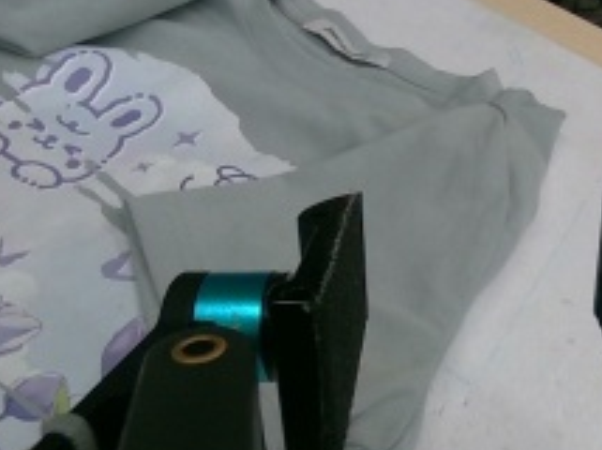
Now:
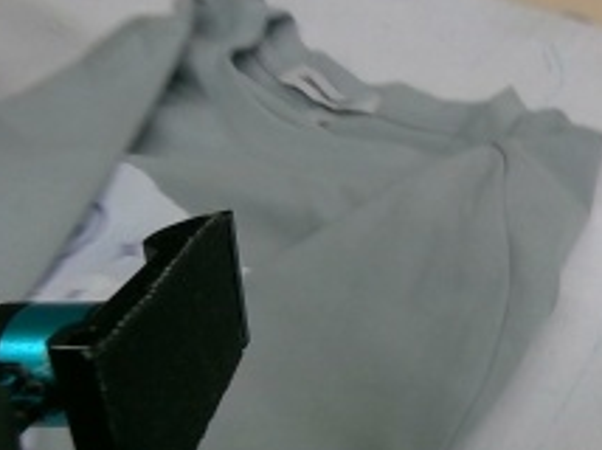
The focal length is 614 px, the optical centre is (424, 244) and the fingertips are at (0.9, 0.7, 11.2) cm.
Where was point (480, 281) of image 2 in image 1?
[489, 193]
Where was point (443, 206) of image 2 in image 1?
[462, 139]
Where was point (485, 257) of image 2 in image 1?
[493, 177]
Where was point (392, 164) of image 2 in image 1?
[409, 107]
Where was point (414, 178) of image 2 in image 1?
[433, 119]
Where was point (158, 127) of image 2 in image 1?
[199, 42]
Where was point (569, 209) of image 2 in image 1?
[538, 160]
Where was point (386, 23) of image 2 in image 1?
[387, 0]
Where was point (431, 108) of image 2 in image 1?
[428, 73]
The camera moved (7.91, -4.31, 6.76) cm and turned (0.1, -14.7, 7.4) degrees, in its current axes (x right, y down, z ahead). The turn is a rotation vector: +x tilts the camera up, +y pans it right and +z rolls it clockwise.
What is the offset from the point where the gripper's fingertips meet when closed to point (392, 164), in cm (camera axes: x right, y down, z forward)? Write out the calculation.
Match in image 1: (409, 107)
Lens distortion: small
Corrected for the turn = (409, 107) rotated by (-0.1, 14.7, -7.4) degrees = (550, 98)
Parallax in x = 550 − 392 = 158 px
Pixels from centre = 550 − 424 = 126 px
Depth = (focal length × move right − pixels from centre × move ahead) / parallax = (614 × 7.91 − 126 × 6.76) / 158 = (4856.74 − 851.76) / 158 = 4004.98 / 158 = 25.3 cm
Right of the camera = (x − centre x) × depth / focal length = (392 − 424) × 25.3 / 614 = -1.3 cm
Down from the camera = (y − centre y) × depth / focal length = (164 − 244) × 25.3 / 614 = -3.3 cm
Offset = (right, down, depth) − fingertips = (-1.3, -3.3, 25.3) − (0.9, 0.7, 11.2) = (-2.2, -4.0, 14.1) cm
Between the fingers? no
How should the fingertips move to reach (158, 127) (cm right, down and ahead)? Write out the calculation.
Match in image 1: (199, 42)
Lens distortion: small
Corrected for the turn = (199, 42) rotated by (-0.1, 14.7, -7.4) degrees = (343, 75)
Parallax in x = 343 − 158 = 185 px
Pixels from centre = 343 − 424 = -81 px
Depth = (focal length × move right − pixels from centre × move ahead) / parallax = (614 × 7.91 − (-81) × 6.76) / 185 = (4856.74 − (-547.56)) / 185 = 5404.3 / 185 = 29.2 cm
Right of the camera = (x − centre x) × depth / focal length = (158 − 424) × 29.2 / 614 = -12.7 cm
Down from the camera = (y − centre y) × depth / focal length = (127 − 244) × 29.2 / 614 = -5.6 cm
Offset = (right, down, depth) − fingertips = (-12.7, -5.6, 29.2) − (0.9, 0.7, 11.2) = (-13.6, -6.3, 18.0) cm
Between the fingers? no
